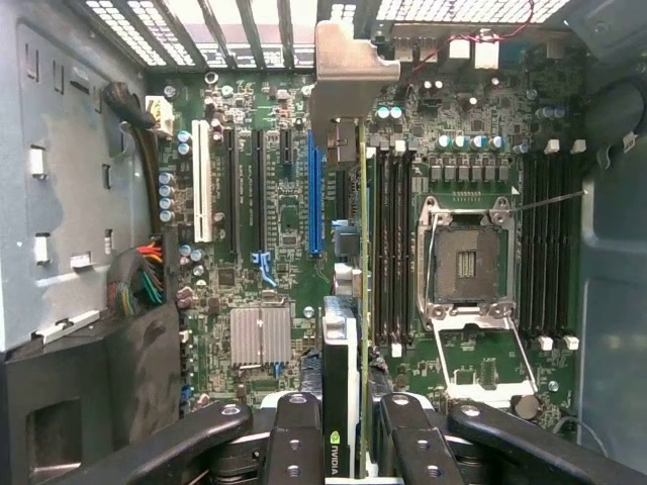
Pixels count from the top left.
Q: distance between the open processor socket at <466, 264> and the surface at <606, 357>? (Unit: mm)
118
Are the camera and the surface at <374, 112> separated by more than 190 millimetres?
yes
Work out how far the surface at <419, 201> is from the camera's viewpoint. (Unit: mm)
302
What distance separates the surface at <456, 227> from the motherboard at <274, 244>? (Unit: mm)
138
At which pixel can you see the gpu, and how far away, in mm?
<341, 400>, 119 millimetres
